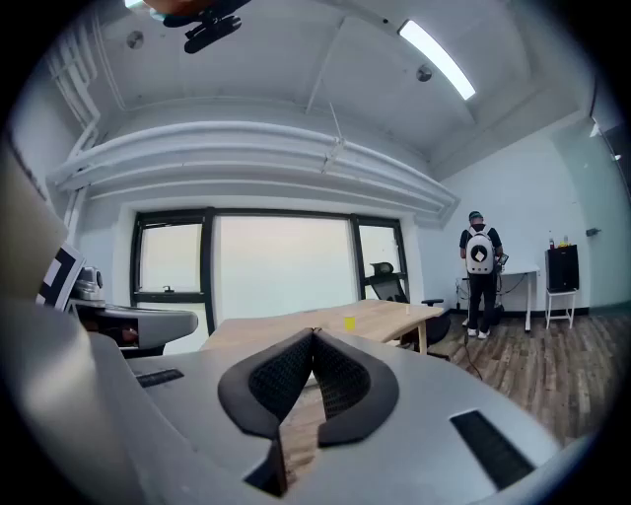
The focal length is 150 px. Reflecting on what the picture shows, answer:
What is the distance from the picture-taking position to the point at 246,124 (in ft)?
2.43

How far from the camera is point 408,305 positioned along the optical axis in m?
0.99

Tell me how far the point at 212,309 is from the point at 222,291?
0.20 metres

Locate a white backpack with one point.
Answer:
(481, 257)

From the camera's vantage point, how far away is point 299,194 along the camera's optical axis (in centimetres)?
137.0

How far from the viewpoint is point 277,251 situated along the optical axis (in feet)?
5.09

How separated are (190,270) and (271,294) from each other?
0.84m

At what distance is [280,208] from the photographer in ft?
5.12

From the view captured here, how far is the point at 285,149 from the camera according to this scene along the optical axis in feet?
3.30

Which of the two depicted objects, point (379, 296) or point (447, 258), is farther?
point (447, 258)

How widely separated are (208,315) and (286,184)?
1414mm

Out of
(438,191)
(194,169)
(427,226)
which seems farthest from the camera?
(427,226)

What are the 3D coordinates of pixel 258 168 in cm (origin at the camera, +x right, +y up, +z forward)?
(-49.8, 74.2, 118.0)

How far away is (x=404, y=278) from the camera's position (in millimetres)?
2043

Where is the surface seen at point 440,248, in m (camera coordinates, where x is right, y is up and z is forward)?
(2.179, 0.056, 2.136)

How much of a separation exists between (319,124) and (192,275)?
2237 mm

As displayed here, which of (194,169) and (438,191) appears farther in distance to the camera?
(438,191)

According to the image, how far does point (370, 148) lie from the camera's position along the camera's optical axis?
1765 mm
